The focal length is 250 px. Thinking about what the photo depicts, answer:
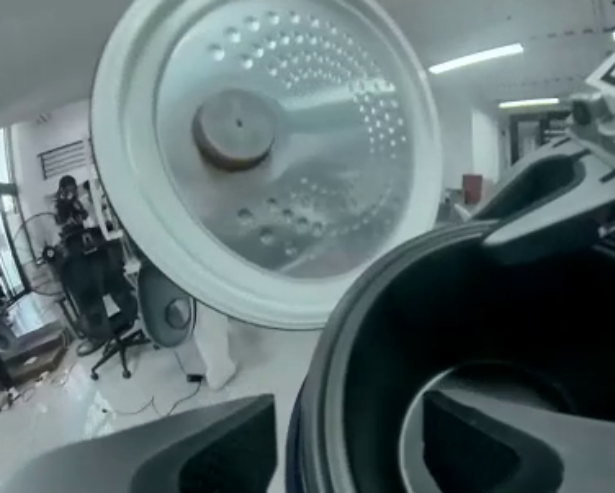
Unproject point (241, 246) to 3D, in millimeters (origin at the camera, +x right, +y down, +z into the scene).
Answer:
(-37, 0, 138)

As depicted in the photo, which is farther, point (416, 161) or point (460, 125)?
point (460, 125)

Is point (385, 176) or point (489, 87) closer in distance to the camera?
point (385, 176)

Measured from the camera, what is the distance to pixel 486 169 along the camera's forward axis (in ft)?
13.776

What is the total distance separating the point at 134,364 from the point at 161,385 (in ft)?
1.476

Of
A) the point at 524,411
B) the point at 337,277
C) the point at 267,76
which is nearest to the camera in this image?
the point at 524,411

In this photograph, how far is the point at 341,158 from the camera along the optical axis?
0.572ft

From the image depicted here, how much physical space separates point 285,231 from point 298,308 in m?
0.048

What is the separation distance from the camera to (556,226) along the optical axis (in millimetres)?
95

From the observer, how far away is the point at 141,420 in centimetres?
117.0

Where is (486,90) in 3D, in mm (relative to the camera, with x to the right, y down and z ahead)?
(3452, -3313, 3840)

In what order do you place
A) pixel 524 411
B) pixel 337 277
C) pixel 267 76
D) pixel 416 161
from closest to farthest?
pixel 524 411 < pixel 267 76 < pixel 337 277 < pixel 416 161

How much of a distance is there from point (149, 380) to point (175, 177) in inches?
80.08

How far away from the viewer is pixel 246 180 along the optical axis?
138 mm

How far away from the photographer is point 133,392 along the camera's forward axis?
1409 millimetres

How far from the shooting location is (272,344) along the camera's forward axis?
1827 millimetres

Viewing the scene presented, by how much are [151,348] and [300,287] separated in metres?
2.393

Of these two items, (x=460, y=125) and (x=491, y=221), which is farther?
(x=460, y=125)

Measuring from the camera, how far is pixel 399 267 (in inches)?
4.71

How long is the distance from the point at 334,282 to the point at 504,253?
0.115 meters

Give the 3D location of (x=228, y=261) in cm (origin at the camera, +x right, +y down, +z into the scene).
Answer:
(-4.2, 0.7, 13.0)

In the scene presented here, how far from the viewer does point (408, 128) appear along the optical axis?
0.705ft

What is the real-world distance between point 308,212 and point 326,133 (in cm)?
5.7
